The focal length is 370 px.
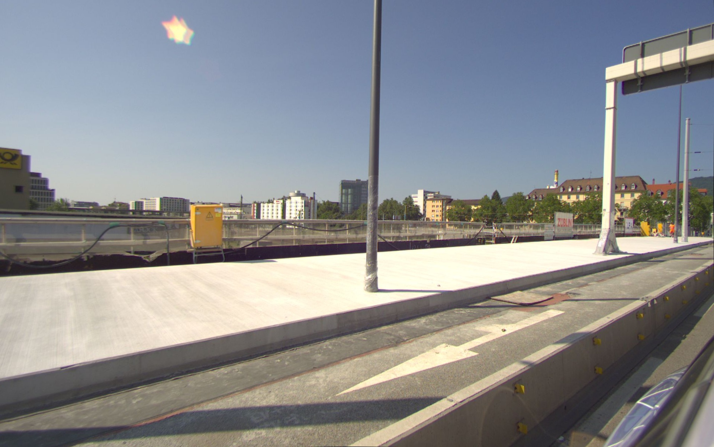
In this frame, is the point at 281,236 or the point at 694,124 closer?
the point at 281,236

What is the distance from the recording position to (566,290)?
8.52 metres

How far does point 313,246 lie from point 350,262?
8.01ft

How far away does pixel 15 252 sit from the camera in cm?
752

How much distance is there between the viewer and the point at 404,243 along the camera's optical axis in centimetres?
1514

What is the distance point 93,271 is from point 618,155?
19.0 meters

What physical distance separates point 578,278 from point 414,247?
6.48 metres

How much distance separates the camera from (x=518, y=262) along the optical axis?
11178 millimetres

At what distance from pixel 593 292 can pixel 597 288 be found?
1.79ft

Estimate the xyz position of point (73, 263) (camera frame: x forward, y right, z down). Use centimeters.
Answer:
(810, -611, 93)

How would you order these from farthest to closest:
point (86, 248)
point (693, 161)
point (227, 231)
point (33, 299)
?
point (693, 161), point (227, 231), point (86, 248), point (33, 299)

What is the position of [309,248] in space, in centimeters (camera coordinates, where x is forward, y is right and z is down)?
(1212, -141, 93)

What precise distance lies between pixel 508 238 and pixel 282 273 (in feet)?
54.3

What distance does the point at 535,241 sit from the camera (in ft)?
66.7

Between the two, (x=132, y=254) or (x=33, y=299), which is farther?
(x=132, y=254)

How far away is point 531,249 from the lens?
15682mm

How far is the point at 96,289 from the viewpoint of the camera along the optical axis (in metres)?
6.06

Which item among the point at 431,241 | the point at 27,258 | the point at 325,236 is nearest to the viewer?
the point at 27,258

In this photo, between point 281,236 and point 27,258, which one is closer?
point 27,258

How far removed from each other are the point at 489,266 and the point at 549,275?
1510 millimetres

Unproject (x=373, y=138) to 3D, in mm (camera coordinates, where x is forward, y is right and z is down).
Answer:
(6615, 375, -1393)

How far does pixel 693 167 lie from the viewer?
2972 centimetres

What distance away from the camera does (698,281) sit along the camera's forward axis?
282 inches
